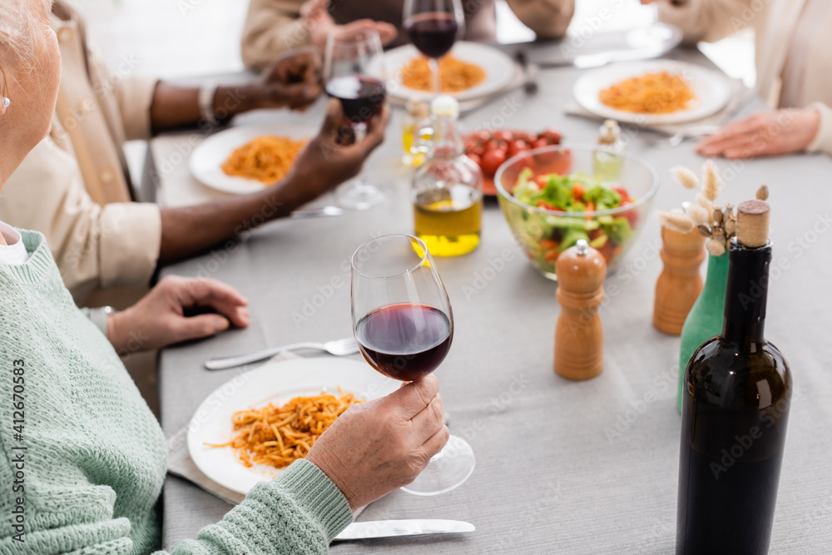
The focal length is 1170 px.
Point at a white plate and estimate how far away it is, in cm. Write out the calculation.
Location: (261, 395)
Edge pixels: (190, 452), (361, 362)
Span in pixels = √((361 − 190)² + (452 − 362)²) = 193 px
True span ≈ 21.1 cm
Distance = focal length × true span ÷ span in pixels = 1170 × 21.1 ÷ 193 = 127.9 cm
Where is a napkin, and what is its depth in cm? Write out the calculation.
Location: (190, 468)
Edge pixels: (179, 476), (299, 358)
Span in pixels = √((299 − 179)² + (476 − 358)²) = 168 px
True span ≈ 17.3 cm
Distance = focal length × true span ÷ span in pixels = 1170 × 17.3 ÷ 168 = 120.5 cm
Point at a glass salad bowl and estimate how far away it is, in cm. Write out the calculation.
Location: (576, 200)
Edge pixels: (501, 204), (654, 197)
Span in pixels = √((654 − 501)² + (204 − 197)²) = 153 px
True span ≈ 19.3 cm
Distance = focal length × true span ÷ span in pixels = 1170 × 19.3 ÷ 153 = 147.6 cm
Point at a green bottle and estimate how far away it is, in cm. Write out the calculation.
Location: (703, 315)
Edge pixels: (676, 408), (726, 252)
Span in pixels = √((726 − 676)² + (408 − 252)²) = 164 px
True span ≈ 16.6 cm
Distance = focal length × true span ÷ span in pixels = 1170 × 16.6 ÷ 164 = 118.4 cm
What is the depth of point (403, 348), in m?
1.069
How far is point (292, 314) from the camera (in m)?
1.468
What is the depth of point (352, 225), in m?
1.679
